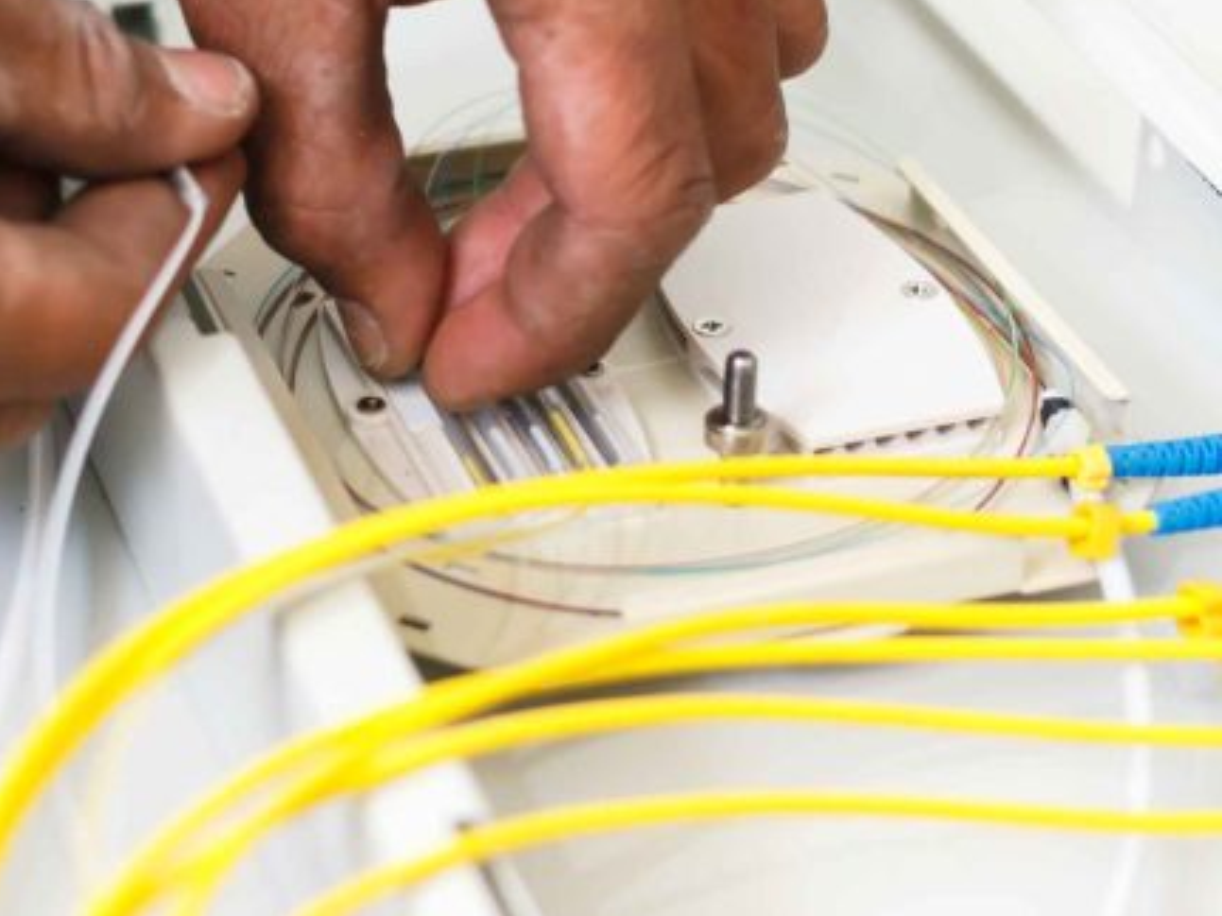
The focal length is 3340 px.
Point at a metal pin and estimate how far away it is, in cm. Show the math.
Location: (738, 409)
Edges: (732, 455), (744, 350)
Size in pixels = √((744 - 732)² + (455 - 350)²) = 106 px
Actual size ≈ 1.7 cm
Depth = focal length · actual size / size in pixels = 3340 · 1.7 / 106 = 53.6 cm
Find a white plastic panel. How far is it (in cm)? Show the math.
Location: (832, 321)
Edges: (696, 242), (990, 418)
Size in pixels = √((990 - 696)² + (418 - 242)²) = 343 px
Actual size ≈ 5.9 cm
Depth = focal length · actual size / size in pixels = 3340 · 5.9 / 343 = 57.5 cm
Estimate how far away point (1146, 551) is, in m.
0.56
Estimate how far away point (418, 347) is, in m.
0.56
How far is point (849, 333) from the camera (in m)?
0.57
